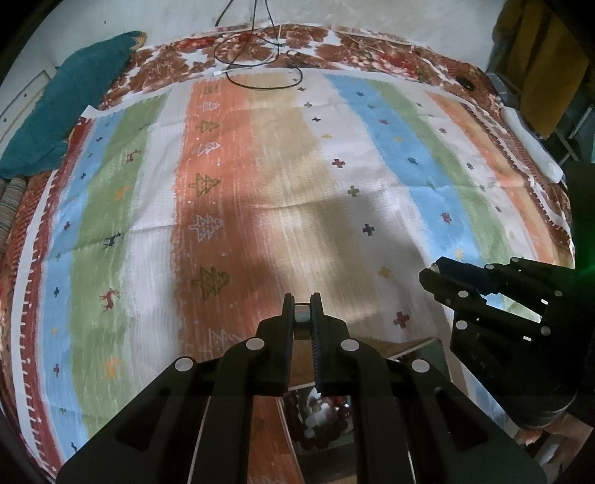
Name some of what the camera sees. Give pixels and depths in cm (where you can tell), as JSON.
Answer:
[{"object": "black looped cable", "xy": [260, 69]}, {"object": "teal folded cloth", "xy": [63, 111]}, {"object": "striped woven spread", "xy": [372, 186], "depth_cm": 29.7}]

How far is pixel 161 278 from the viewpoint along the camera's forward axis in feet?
0.69

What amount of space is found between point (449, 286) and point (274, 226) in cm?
19.0

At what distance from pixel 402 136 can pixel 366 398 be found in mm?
439

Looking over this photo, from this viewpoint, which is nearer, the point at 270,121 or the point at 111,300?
the point at 111,300

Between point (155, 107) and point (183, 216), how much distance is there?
12.90 inches

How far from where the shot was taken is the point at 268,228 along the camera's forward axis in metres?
0.26

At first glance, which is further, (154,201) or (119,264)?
(154,201)

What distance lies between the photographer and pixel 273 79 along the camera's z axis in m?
0.41

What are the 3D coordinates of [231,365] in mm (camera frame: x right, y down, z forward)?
(-23, 38, 64)

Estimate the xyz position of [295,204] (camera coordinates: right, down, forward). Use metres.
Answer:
(-0.007, -0.050, 0.274)

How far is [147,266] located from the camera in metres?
0.21

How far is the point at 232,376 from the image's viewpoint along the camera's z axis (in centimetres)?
5.9

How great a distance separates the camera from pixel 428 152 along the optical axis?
1.178ft

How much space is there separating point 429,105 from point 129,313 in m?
0.77

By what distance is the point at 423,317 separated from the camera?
0.23 m

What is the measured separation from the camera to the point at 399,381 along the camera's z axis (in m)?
0.06

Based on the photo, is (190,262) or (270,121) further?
(270,121)
